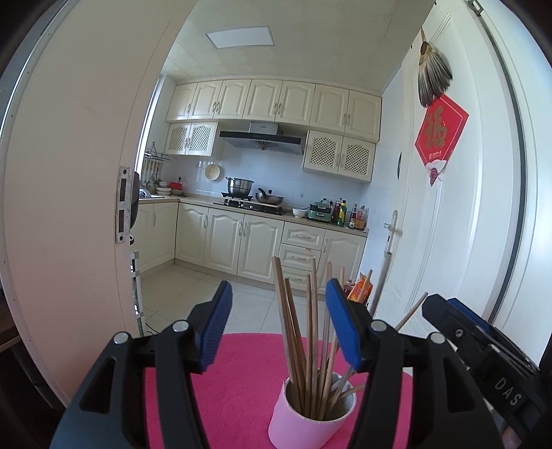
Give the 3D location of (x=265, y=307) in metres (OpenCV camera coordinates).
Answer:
(-0.100, 0.667, 1.823)

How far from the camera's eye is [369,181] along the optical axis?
6.830 feet

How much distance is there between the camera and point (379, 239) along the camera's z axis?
155.6 cm

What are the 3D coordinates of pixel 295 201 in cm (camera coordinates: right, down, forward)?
(21.4, -36.0, 246.5)

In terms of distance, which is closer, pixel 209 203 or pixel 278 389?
pixel 278 389

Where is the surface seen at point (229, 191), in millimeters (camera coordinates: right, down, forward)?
(-527, -450, 2323)

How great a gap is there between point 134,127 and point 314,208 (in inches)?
77.98

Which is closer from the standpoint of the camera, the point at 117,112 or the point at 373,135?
the point at 117,112

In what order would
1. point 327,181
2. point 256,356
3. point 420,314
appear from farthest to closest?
point 327,181, point 420,314, point 256,356

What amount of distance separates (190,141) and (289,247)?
1781 millimetres

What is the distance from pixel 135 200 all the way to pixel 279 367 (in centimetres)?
77.6

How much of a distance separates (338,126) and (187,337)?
7.580 feet

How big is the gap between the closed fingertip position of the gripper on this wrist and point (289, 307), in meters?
0.119

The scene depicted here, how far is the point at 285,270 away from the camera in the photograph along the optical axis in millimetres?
2128

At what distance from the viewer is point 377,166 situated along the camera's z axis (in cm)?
188.0

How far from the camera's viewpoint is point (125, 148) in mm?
282

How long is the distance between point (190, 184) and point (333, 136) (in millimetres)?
1898

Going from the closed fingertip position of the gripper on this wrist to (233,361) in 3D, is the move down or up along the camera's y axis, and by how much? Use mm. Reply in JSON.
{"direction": "down", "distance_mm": 191}

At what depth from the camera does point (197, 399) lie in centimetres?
21.9

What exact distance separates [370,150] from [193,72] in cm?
227.2

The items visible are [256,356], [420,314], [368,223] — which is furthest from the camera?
[368,223]

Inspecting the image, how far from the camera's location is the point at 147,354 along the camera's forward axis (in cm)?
6.1

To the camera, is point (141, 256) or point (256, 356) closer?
point (256, 356)

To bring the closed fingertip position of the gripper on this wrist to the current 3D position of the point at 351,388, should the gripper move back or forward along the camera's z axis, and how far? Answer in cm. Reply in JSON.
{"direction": "forward", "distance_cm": 4.9}

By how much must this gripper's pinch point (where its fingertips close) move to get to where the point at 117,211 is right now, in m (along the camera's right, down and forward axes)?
(-0.282, -0.072, 0.169)

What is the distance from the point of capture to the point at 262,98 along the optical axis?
6.672 feet

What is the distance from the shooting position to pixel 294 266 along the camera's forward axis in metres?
2.099
